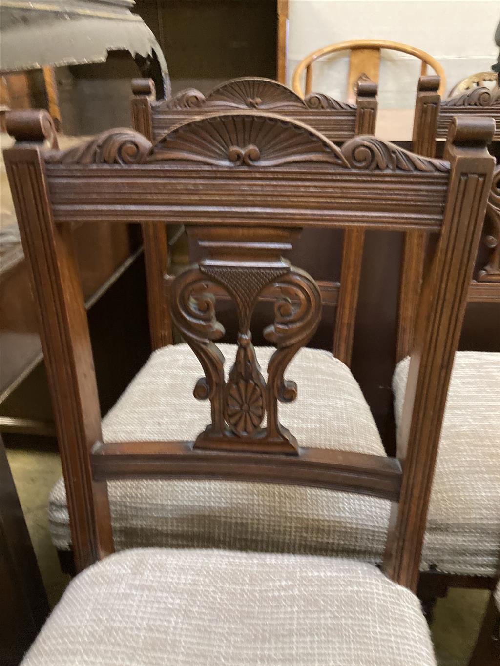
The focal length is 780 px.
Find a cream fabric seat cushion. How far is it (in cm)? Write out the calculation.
Location: (241, 501)
Endpoints: (60, 483), (383, 454)
Span in the image = sqrt((383 - 60)^2 + (483 - 454)^2) = 324 px
Real span ≈ 43.0 cm
Depth = focal length * real span / span in the image = 780 * 43.0 / 324 = 103.5 cm
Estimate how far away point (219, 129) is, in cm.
74.6
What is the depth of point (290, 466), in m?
0.896
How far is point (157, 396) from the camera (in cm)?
119.6
